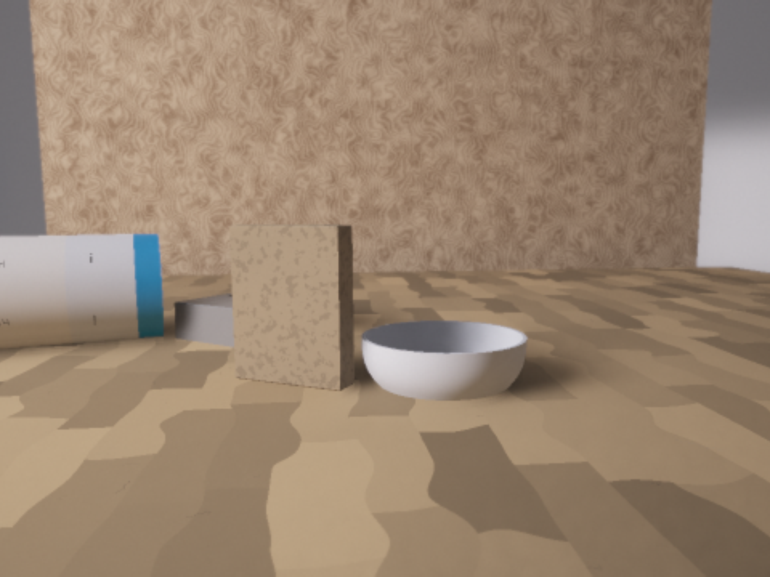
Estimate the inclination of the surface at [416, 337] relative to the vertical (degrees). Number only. 9
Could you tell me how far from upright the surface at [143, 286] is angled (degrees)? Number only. 6
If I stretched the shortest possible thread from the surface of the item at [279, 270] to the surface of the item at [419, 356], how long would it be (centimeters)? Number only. 0.4
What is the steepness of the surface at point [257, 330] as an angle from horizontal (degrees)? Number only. 90
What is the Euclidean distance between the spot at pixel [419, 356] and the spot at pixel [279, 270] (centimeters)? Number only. 7.8
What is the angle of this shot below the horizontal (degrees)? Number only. 7
